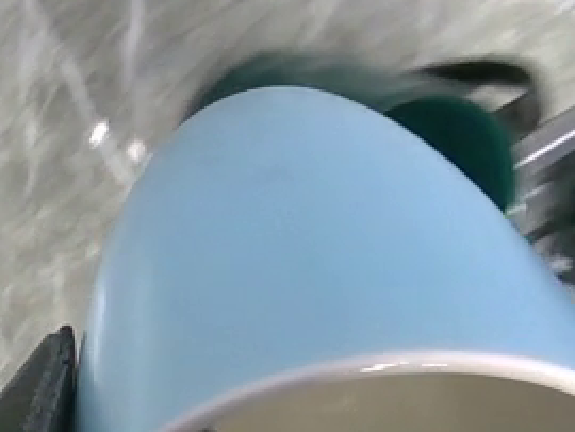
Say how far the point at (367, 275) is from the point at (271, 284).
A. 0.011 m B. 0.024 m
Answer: A. 0.011 m
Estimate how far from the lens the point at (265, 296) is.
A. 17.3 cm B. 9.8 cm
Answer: B. 9.8 cm
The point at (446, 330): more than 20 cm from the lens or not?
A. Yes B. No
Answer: B. No
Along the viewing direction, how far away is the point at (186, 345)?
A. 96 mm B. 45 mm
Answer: A. 96 mm
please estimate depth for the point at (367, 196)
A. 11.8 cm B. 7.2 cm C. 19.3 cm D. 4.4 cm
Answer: A. 11.8 cm
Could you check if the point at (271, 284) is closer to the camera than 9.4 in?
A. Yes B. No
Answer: A. Yes
